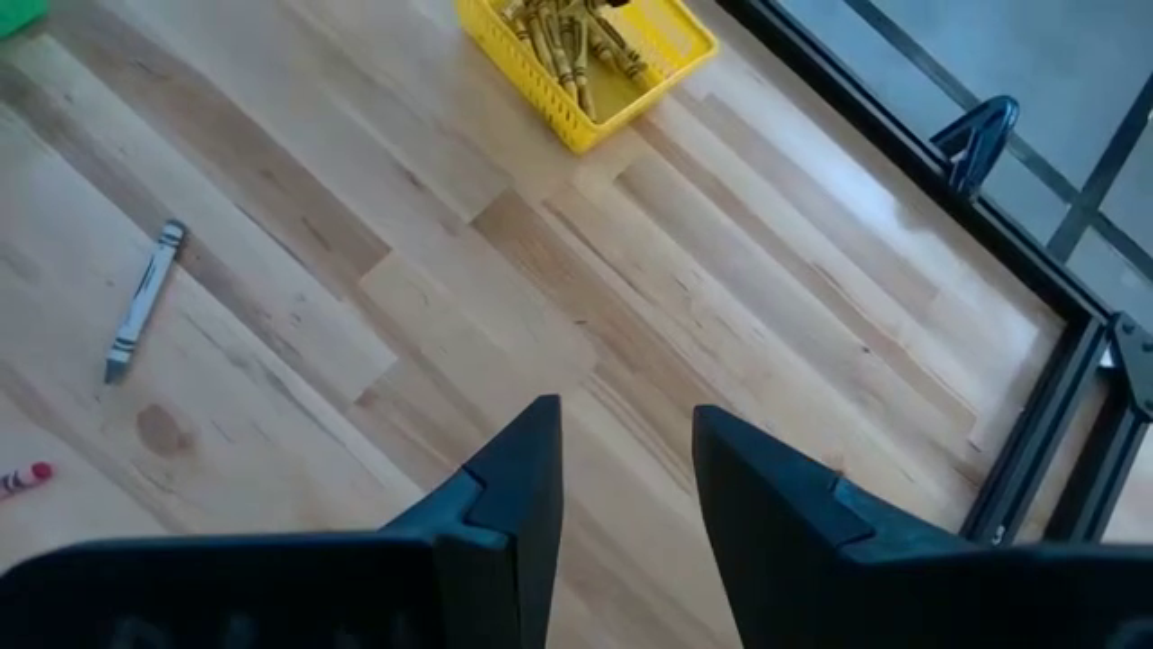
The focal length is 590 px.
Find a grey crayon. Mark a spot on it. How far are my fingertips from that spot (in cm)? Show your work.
Where the fingertips would meet: pixel (645, 425), depth ≈ 10.9 cm
Grey crayon: pixel (143, 296), depth ≈ 31.4 cm
Forward = object depth - fingertip depth = 31.4 - 10.9 = 20.5 cm
Right of the fingertips ≈ -25.2 cm
Down from the fingertips ≈ -3.4 cm
Straight-line distance = √(forward² + right² + down²) = √(20.5² + (-25.2)² + (-3.4)²) = 32.7 cm
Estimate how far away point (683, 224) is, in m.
0.40
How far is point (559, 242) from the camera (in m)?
0.38
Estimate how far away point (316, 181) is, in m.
0.35
